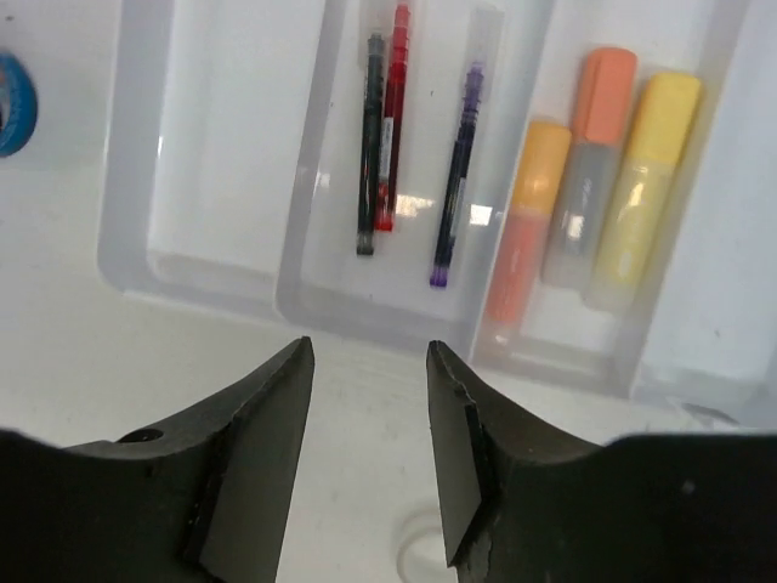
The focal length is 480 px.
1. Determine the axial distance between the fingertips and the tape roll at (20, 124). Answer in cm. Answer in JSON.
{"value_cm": 16.3}
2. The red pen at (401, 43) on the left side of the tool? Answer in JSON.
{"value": false}
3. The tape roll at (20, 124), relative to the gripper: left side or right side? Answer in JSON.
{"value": "left"}
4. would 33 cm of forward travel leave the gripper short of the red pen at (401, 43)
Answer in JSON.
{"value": false}
